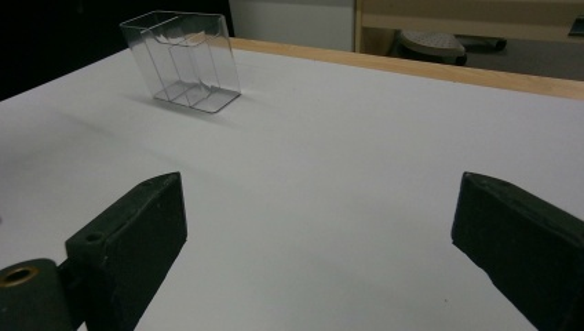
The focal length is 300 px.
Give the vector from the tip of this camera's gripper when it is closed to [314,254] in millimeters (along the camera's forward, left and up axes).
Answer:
(102, -8, -55)

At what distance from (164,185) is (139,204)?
0.034ft

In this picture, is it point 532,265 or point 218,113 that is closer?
point 532,265

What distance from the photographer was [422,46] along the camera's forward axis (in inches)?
67.90

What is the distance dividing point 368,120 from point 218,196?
183mm

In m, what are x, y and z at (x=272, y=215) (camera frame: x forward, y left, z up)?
(0.245, 0.015, -0.041)

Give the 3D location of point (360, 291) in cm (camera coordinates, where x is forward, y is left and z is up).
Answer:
(19.2, -4.5, -8.1)

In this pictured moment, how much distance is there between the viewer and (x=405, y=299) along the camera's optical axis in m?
0.185

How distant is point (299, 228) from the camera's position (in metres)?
0.233

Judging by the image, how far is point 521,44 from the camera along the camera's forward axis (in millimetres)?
1830

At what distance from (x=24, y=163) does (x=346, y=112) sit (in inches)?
14.69

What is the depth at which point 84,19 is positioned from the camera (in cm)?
92.5

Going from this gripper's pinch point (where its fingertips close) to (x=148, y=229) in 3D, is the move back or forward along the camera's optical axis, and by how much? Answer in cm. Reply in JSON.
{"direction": "back", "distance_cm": 4.1}

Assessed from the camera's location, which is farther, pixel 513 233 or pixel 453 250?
pixel 453 250

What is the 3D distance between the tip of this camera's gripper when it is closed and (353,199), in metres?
0.146

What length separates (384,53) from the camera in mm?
1883

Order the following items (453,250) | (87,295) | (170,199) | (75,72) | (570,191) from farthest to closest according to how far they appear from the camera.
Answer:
(75,72) > (570,191) > (453,250) > (170,199) > (87,295)

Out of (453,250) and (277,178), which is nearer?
(453,250)

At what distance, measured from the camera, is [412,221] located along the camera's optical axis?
22.8 centimetres

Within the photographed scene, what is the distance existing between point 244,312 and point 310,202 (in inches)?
3.95

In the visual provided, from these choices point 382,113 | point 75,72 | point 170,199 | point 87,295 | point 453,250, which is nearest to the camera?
point 87,295

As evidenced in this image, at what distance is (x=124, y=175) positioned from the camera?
0.302 m

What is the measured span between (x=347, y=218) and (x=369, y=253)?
0.111 ft

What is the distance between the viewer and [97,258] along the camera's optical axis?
0.057 metres

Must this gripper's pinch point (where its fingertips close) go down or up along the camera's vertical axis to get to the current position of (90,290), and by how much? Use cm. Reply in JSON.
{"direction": "down", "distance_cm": 1.7}

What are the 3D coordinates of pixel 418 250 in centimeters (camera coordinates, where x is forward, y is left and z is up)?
(20.9, -9.0, -5.9)

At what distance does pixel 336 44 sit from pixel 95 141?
1.408m
